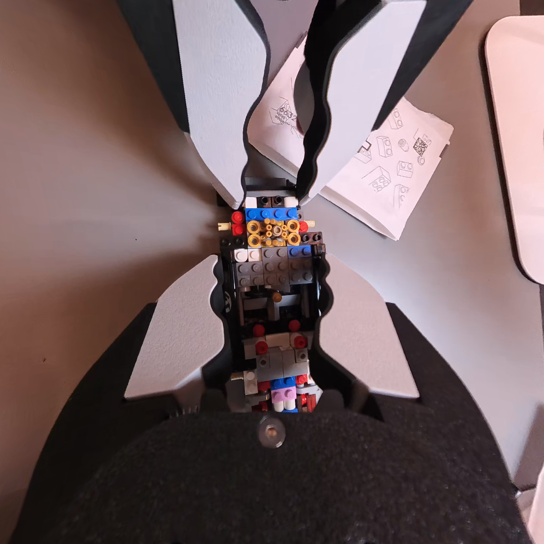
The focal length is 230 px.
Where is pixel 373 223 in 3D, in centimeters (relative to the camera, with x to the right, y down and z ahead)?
(7.5, -3.6, 17.0)

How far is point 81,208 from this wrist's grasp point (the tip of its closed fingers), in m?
0.130

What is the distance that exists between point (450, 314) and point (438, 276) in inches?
1.26

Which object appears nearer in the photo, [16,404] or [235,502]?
[235,502]

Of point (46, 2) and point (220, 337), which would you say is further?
point (46, 2)

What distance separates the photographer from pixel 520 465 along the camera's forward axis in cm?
18.7

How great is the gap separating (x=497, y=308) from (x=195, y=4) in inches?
10.32

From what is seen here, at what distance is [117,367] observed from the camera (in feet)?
0.219

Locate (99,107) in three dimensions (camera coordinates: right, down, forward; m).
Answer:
(-0.116, -0.110, 0.153)

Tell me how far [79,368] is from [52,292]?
2.04 inches

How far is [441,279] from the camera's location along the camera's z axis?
0.597 ft

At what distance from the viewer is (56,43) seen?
0.150 metres

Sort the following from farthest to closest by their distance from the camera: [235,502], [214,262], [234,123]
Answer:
[214,262], [234,123], [235,502]

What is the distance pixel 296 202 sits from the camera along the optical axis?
14.2 centimetres

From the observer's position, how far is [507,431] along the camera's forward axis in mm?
186

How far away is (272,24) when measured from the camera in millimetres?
169

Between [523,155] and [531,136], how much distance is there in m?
0.018

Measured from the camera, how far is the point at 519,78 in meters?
0.191

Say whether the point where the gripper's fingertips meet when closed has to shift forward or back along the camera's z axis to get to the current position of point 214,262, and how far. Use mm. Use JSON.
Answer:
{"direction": "back", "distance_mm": 27}

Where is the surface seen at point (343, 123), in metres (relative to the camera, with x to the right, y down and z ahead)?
(0.030, -0.062, 0.095)

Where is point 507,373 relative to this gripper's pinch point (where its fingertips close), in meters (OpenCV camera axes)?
(0.194, 0.091, 0.043)

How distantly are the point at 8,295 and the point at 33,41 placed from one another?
0.165m

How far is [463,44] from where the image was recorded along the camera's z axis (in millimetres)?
189

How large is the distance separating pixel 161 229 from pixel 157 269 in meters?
0.027

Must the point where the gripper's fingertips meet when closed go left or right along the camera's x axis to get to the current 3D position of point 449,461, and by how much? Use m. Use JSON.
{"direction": "right", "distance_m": 0.038}

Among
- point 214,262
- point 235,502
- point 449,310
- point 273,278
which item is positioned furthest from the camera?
point 449,310

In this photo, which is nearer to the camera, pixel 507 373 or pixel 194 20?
pixel 194 20
